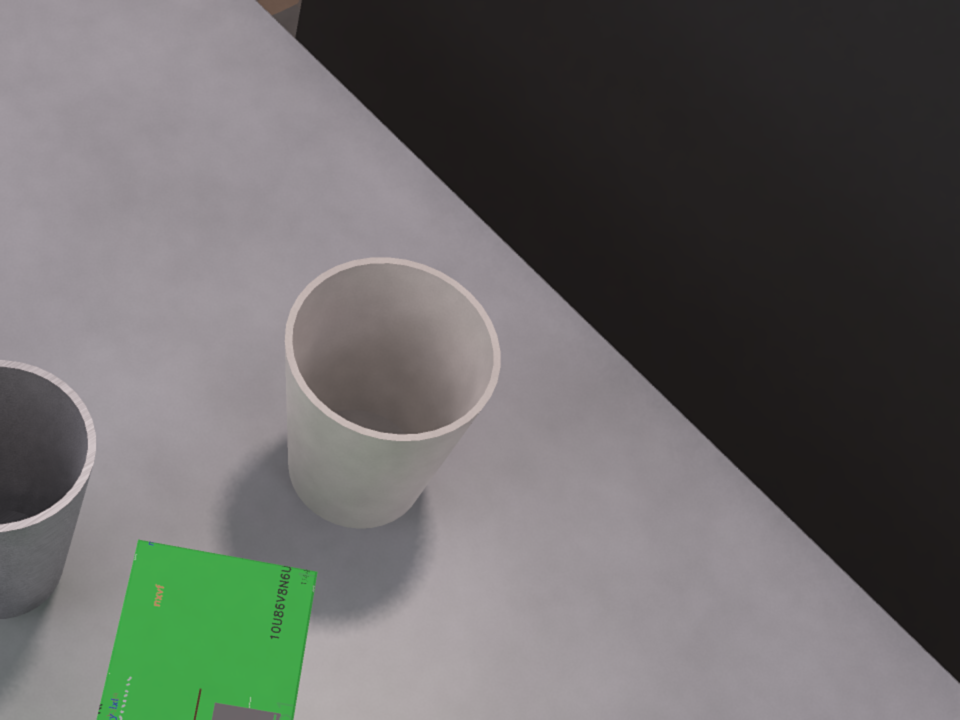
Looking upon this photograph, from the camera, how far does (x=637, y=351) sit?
1076 millimetres

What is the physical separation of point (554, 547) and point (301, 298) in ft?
0.567

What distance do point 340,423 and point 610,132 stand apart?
14.82 inches

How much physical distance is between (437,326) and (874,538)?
1.258 feet

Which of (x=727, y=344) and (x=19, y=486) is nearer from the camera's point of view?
(x=19, y=486)

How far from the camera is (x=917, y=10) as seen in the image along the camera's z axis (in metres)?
0.782

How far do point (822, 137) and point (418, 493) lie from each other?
11.39 inches

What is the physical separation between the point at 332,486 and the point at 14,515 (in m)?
0.136

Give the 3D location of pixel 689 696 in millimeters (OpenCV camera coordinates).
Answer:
(92, 148, 749)

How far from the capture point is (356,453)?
2.247ft

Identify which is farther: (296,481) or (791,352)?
(791,352)

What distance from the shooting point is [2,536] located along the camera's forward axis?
0.619 m

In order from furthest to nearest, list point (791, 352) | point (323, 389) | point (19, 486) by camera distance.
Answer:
point (791, 352) > point (323, 389) > point (19, 486)

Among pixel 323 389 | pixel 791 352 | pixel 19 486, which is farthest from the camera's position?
pixel 791 352

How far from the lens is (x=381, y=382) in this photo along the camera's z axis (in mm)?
772

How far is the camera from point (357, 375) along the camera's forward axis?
30.26 inches

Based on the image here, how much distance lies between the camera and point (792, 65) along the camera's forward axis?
0.855m

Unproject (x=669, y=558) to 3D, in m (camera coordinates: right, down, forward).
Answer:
(0.087, 0.091, 0.785)

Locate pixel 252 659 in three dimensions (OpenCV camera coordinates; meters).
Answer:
(-0.072, 0.094, 0.537)

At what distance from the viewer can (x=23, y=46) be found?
867mm

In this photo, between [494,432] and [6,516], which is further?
[494,432]

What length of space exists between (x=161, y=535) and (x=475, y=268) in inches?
8.46

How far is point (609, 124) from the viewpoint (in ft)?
3.221
